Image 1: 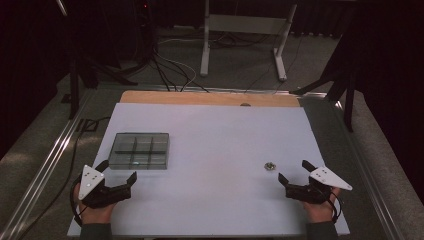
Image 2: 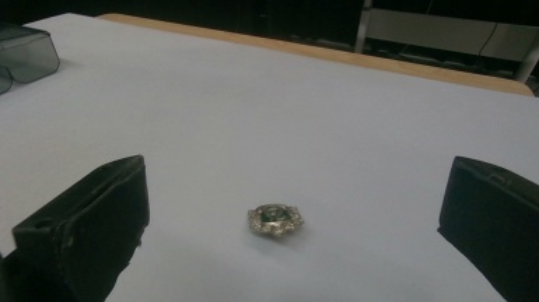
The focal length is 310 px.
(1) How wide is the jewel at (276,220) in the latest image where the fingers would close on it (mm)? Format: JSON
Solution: {"value_mm": 35}
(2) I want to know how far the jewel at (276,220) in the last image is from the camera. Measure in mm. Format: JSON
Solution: {"value_mm": 188}
